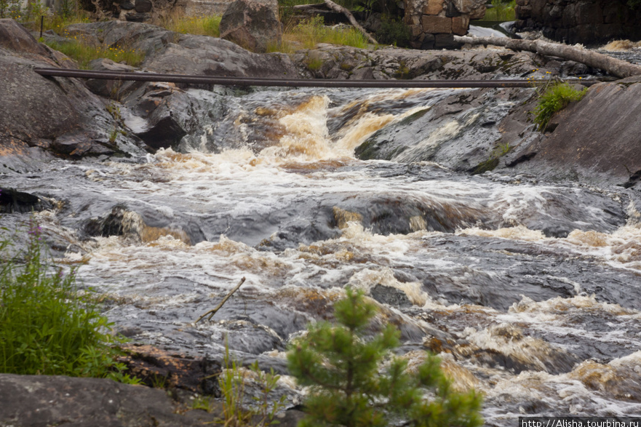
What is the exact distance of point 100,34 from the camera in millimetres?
26278

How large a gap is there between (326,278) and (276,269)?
60 cm

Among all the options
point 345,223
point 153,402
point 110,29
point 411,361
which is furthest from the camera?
point 110,29

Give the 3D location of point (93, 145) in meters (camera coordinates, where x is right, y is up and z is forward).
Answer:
(-3.53, 1.05, 17.21)

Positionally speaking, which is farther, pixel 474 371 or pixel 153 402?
pixel 474 371

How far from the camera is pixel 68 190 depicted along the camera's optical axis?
41.9 feet

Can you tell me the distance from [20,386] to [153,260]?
5643mm

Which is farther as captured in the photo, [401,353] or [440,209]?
[440,209]

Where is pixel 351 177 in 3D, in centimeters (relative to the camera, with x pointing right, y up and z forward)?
(45, 52, 1590)

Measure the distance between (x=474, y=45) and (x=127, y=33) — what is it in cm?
1202

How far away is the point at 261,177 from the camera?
15.9 meters

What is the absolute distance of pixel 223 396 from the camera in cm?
415

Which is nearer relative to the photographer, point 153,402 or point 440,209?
point 153,402

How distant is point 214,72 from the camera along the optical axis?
24.2m

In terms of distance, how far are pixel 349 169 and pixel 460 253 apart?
7171mm

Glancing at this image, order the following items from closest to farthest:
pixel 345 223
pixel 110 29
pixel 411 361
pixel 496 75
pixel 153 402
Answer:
1. pixel 153 402
2. pixel 411 361
3. pixel 345 223
4. pixel 496 75
5. pixel 110 29

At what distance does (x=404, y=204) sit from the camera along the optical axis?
11838mm

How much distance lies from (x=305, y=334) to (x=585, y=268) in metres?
3.67

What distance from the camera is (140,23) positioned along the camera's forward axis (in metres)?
27.1

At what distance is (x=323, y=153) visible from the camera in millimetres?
19905

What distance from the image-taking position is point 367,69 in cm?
2656

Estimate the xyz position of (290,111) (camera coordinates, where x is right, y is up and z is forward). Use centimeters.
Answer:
(-60, 205, 2229)

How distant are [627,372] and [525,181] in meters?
8.38
